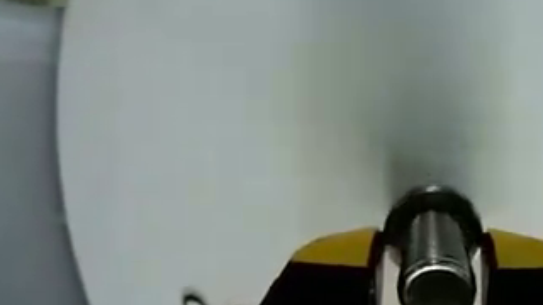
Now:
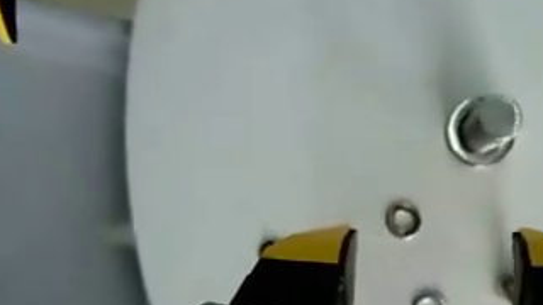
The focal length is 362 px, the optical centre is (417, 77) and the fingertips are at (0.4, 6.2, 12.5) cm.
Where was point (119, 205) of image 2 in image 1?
[56, 197]
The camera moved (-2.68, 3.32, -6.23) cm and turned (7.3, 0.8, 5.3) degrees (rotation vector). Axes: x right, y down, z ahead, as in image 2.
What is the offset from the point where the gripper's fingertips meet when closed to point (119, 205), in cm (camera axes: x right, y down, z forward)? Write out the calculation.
In image 1: (56, 197)
Lens distortion: too large to triangulate
Depth by eye ≈ 19.5 cm
Right of the camera ≈ -23.1 cm
Down from the camera ≈ 10.0 cm
Offset = (right, down, depth) - fingertips = (-23.1, 10.0, 19.5) - (0.4, 6.2, 12.5) = (-23.5, 3.8, 7.0) cm
Between the fingers? no
